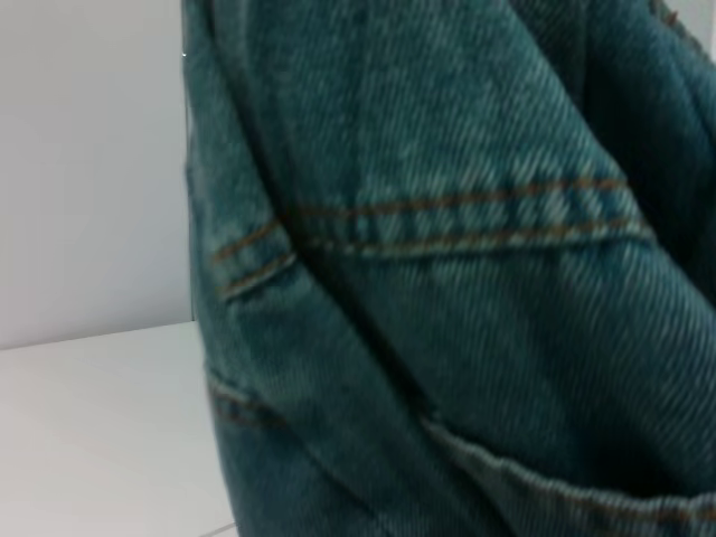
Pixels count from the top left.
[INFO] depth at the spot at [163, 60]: 39.5 in.
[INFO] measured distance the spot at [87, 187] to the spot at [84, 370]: 11.7 in.
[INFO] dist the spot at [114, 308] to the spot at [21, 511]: 23.1 in.
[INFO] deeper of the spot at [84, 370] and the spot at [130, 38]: The spot at [130, 38].
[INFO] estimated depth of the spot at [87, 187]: 37.4 in.
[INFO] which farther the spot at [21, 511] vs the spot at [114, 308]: The spot at [114, 308].
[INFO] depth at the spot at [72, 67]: 35.9 in.
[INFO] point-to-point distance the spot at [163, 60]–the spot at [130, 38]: 2.3 in.
